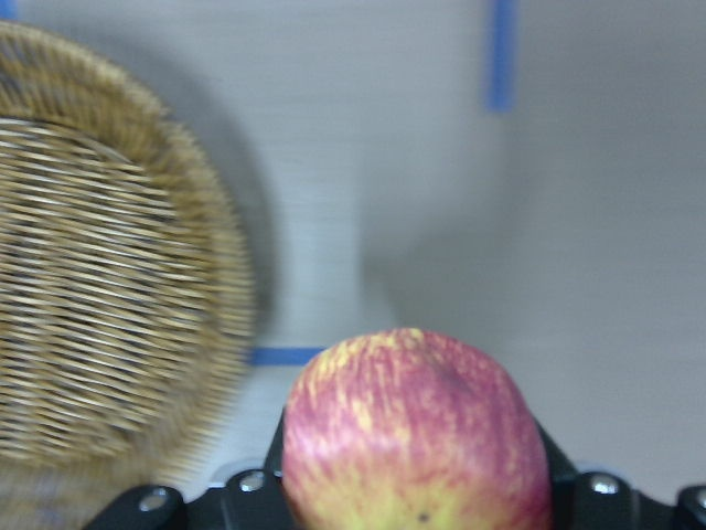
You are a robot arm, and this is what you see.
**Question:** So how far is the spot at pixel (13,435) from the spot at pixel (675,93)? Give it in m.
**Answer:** Best guess: 0.37 m.

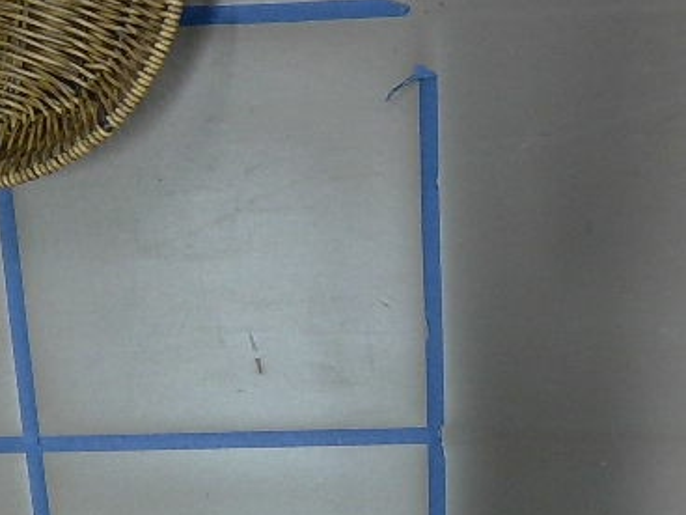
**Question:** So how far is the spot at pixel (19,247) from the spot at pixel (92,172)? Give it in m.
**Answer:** Best guess: 0.06 m.

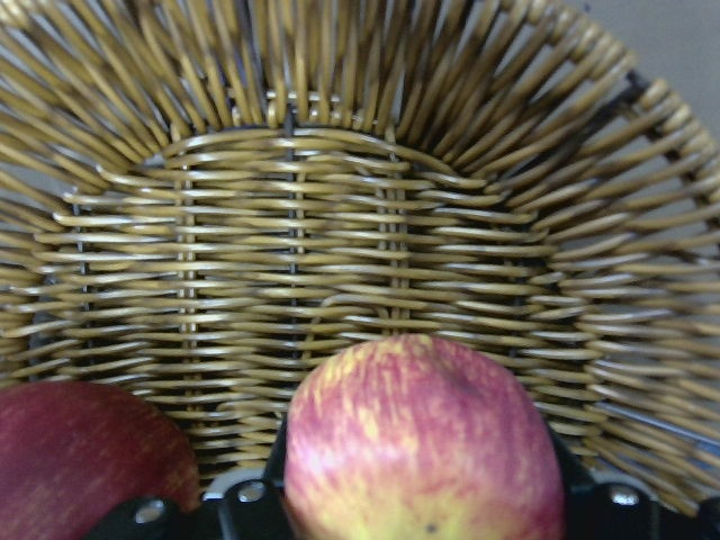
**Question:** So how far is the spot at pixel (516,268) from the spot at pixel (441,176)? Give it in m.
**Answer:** Best guess: 0.04 m.

